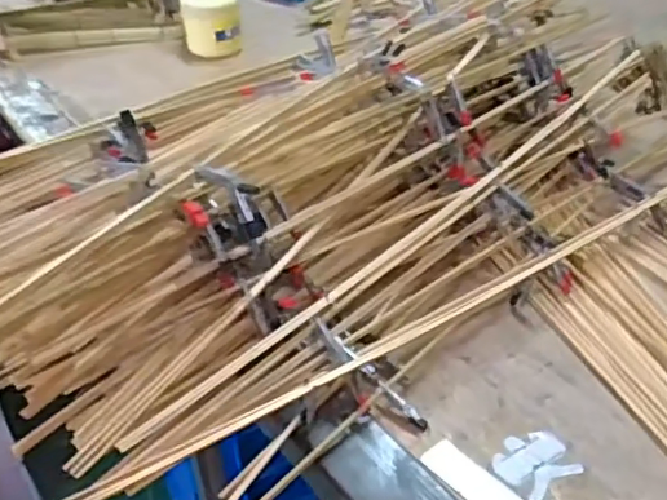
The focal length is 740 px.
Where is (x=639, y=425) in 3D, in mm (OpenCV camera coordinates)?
(227, 131, 520)

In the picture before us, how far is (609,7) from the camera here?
4.114 ft

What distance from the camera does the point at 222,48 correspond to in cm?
112.4

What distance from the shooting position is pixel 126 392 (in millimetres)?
491

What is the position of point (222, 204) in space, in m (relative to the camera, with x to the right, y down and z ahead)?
(-0.076, -0.029, 0.533)

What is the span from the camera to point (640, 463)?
492 millimetres

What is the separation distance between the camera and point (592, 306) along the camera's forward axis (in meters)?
0.63

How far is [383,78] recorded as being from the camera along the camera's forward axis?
648 millimetres

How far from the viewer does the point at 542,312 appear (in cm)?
62.5

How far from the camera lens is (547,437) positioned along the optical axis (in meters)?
0.51

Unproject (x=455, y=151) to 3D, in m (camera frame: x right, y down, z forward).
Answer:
(0.113, -0.086, 0.677)

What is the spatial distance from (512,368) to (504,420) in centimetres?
5.5

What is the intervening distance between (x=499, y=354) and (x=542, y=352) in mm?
36

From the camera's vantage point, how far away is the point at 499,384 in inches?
21.85
